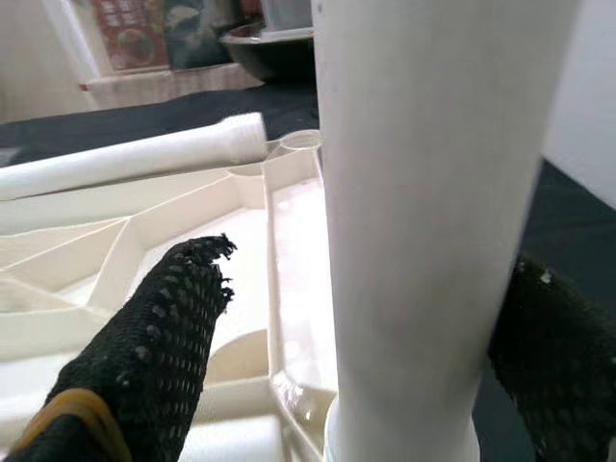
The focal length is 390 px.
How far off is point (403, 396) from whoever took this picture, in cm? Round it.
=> about 8 cm
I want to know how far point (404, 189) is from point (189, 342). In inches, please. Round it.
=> about 2 in
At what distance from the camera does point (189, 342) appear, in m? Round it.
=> about 0.07 m
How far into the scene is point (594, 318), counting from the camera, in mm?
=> about 64 mm
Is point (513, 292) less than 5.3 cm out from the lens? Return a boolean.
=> false
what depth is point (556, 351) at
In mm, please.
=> about 65 mm
